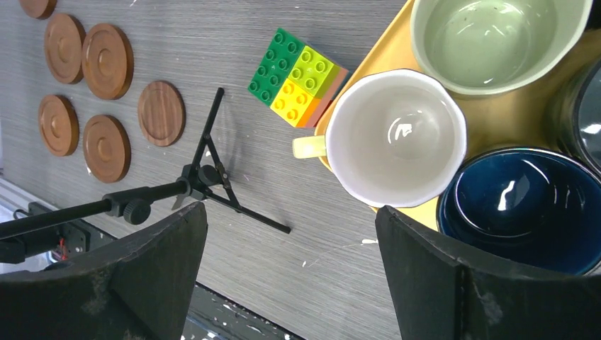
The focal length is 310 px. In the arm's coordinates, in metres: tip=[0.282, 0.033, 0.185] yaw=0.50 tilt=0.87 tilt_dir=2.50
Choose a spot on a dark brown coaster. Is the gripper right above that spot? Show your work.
Dark brown coaster: at (161, 112)
Where the gripper would land: (370, 175)
Offset right in the image ~ -0.288 m
Offset up in the image ~ 0.071 m
Image right, in the arm's axes = (cos(yaw), sin(yaw)) = (cos(0.50), sin(0.50)) = (0.878, 0.479)
Image up, in the arm's axes = (-sin(yaw), cos(yaw)) = (-0.479, 0.878)
Move = offset right * image right + offset up * image up = -0.288 * (0.878, 0.479) + 0.071 * (-0.479, 0.878) = (-0.287, -0.076) m
New position = tip + move = (0.282, 0.033) + (-0.287, -0.076) = (-0.005, -0.043) m
Distance to move = sqrt((-0.287)**2 + (-0.076)**2) = 0.297 m
Lined up (within 0.02 m)? 0.297 >= 0.02, so no
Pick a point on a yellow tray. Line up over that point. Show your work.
Yellow tray: at (504, 117)
Where the gripper would land: (370, 175)
Offset right in the image ~ 0.109 m
Offset up in the image ~ 0.053 m
Image right, in the arm's axes = (cos(yaw), sin(yaw)) = (cos(0.50), sin(0.50)) = (0.878, 0.479)
Image up, in the arm's axes = (-sin(yaw), cos(yaw)) = (-0.479, 0.878)
Move = offset right * image right + offset up * image up = 0.109 * (0.878, 0.479) + 0.053 * (-0.479, 0.878) = (0.070, 0.099) m
New position = tip + move = (0.282, 0.033) + (0.070, 0.099) = (0.352, 0.132) m
Distance to move = sqrt(0.070**2 + 0.099**2) = 0.121 m
Lined up already (within 0.02 m)? 0.121 >= 0.02, so no
